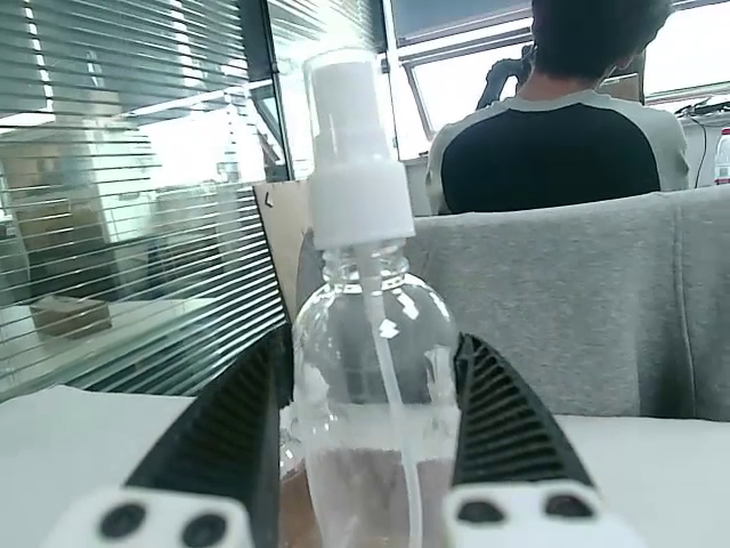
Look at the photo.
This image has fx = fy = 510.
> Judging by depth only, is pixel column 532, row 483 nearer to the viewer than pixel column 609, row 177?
yes
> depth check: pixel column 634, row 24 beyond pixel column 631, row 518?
yes
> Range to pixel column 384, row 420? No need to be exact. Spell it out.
thirteen centimetres
